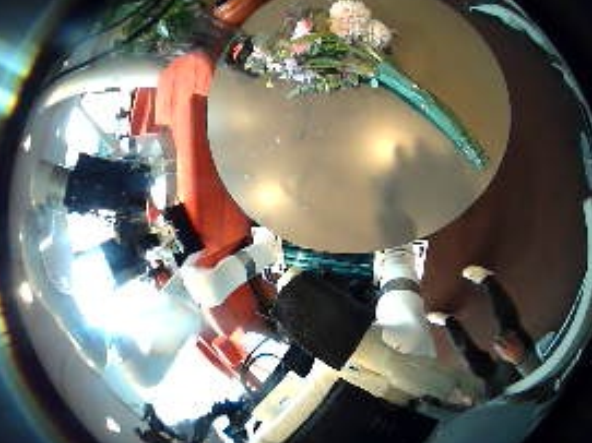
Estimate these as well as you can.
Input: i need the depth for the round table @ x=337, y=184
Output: ~363 mm
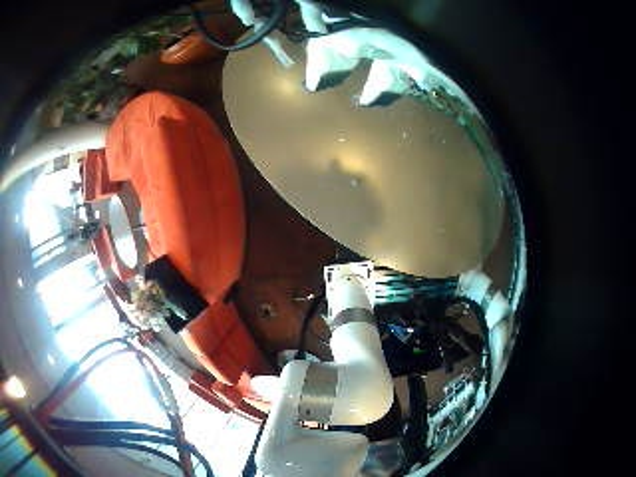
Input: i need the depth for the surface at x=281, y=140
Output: ~228 mm
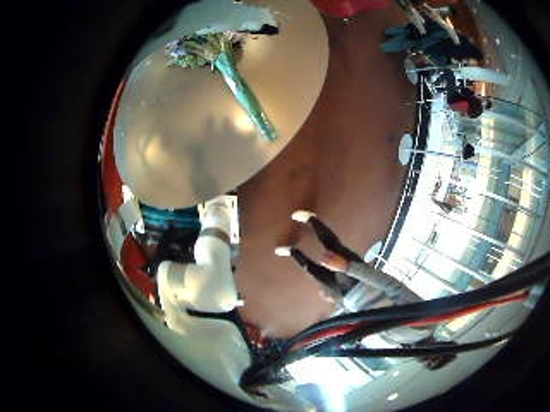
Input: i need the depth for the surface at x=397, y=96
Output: ~1755 mm
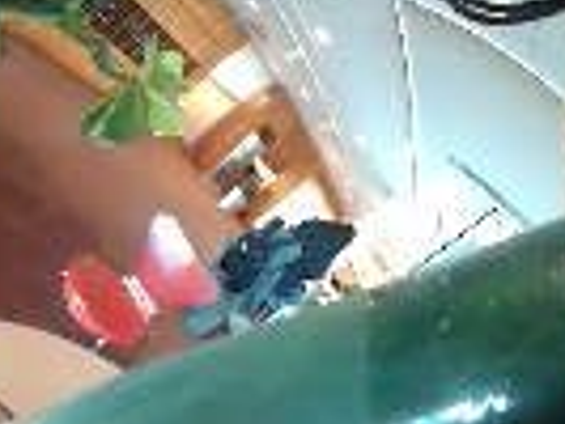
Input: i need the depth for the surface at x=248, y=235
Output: ~2577 mm
